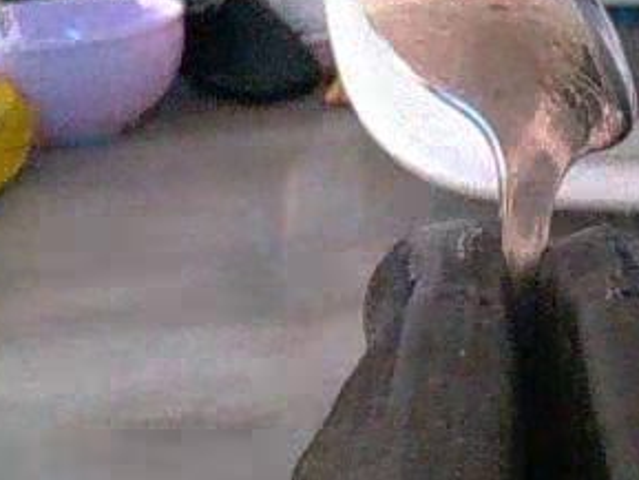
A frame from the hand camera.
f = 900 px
<question>pixel (x=233, y=465) or the spoon at (x=487, y=32) nearer to camera</question>
<answer>the spoon at (x=487, y=32)</answer>
<question>Find the depth of pixel (x=131, y=96). No need to be exact.</question>
<answer>20 in</answer>
<question>Checking: how far is pixel (x=372, y=12) from my camera right now? No need to be exact.</question>
<answer>5 in</answer>
<question>In this picture, how far from the camera is pixel (x=96, y=266)? No need to be exact.</question>
<answer>14 in</answer>
<question>Checking: how far is the spoon at (x=487, y=32) from pixel (x=96, y=266)? No need to be exact.</question>
<answer>11 in</answer>
<question>For this image, is pixel (x=116, y=377) less than 7 in away from the camera?</question>
<answer>no</answer>
<question>depth from camera for pixel (x=29, y=120)
No need to be exact.</question>
<answer>19 in</answer>
<question>Pixel (x=478, y=403) from pixel (x=131, y=96), distance? No need to be exact.</question>
<answer>18 in</answer>
